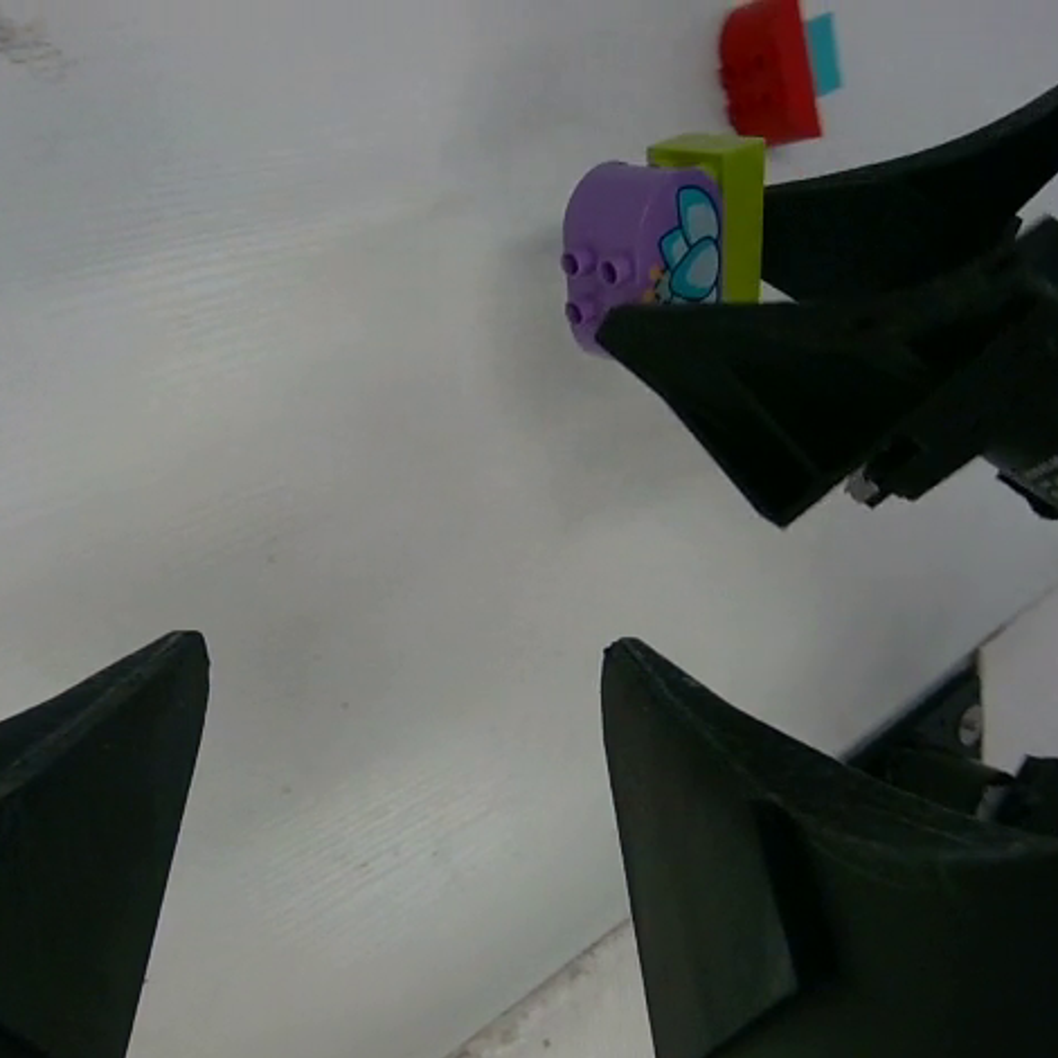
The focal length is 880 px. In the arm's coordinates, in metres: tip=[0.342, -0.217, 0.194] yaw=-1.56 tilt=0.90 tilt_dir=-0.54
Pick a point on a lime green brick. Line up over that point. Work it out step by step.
Lime green brick: pixel (732, 158)
Going straight down, the gripper lands at: (130, 535)
Offset right in the picture ≈ 0.150 m
Offset up in the picture ≈ 0.116 m
Picture right, in the arm's axes = (cos(yaw), sin(yaw)) = (cos(-1.56), sin(-1.56)) = (0.011, -1.000)
Picture up, in the arm's axes = (-sin(yaw), cos(yaw)) = (1.000, 0.011)
Move = offset right × picture right + offset up × picture up = 0.150 × (0.011, -1.000) + 0.116 × (1.000, 0.011) = (0.118, -0.149) m
Goal = tip + move = (0.342, -0.217) + (0.118, -0.149) = (0.460, -0.366) m
Length of the move = √(0.118² + (-0.149)²) = 0.190 m
Lined up already (within 0.02 m)? 0.190 ≥ 0.02, so no
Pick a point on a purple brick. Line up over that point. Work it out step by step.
Purple brick: pixel (642, 223)
Going straight down, the gripper lands at: (130, 535)
Offset right in the picture ≈ 0.118 m
Offset up in the picture ≈ 0.095 m
Picture right, in the arm's axes = (cos(yaw), sin(yaw)) = (cos(-1.56), sin(-1.56)) = (0.011, -1.000)
Picture up, in the arm's axes = (-sin(yaw), cos(yaw)) = (1.000, 0.011)
Move = offset right × picture right + offset up × picture up = 0.118 × (0.011, -1.000) + 0.095 × (1.000, 0.011) = (0.096, -0.117) m
Goal = tip + move = (0.342, -0.217) + (0.096, -0.117) = (0.438, -0.334) m
Length of the move = √(0.096² + (-0.117)²) = 0.151 m
Lined up already (within 0.02 m)? 0.151 ≥ 0.02, so no
